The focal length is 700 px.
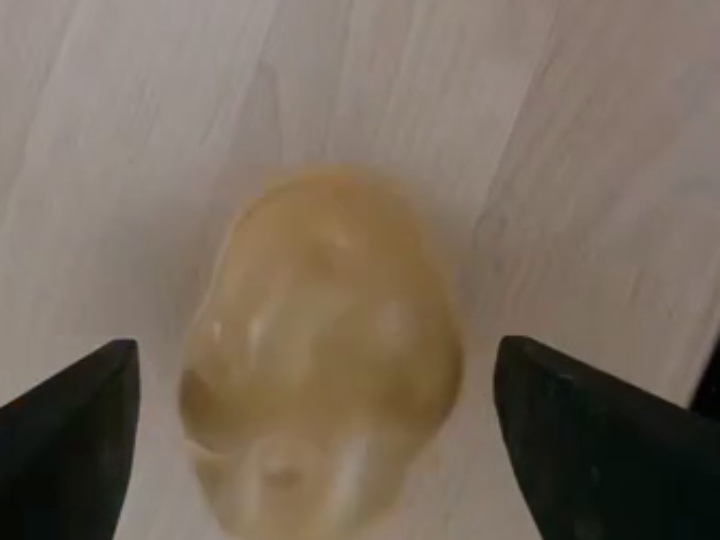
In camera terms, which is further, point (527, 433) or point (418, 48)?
point (418, 48)

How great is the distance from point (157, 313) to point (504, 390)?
6.1 centimetres

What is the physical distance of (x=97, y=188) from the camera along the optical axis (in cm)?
11.9

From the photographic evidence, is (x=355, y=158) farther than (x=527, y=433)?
Yes

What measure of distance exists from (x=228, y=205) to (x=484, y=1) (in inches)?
2.18

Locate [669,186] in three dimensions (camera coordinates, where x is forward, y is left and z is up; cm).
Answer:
(12.8, -5.1, 1.4)

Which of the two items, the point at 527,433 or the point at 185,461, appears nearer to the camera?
the point at 527,433

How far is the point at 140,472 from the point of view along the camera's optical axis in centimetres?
12.8

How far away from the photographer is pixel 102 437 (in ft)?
0.287

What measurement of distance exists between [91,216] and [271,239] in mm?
38

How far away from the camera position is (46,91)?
0.116 m

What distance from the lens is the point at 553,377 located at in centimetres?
9.3

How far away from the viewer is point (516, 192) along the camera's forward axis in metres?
0.126

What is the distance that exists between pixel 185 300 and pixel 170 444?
28mm

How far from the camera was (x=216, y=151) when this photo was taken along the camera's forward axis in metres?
0.120

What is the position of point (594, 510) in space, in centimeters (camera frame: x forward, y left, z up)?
(8.6, -2.6, -2.7)

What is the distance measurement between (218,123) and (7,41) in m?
0.041

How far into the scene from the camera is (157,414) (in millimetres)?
127

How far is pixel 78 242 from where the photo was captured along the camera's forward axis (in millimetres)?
121

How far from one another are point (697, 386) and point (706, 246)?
0.025 metres

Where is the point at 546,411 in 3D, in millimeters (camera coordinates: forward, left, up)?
(94, -23, -18)
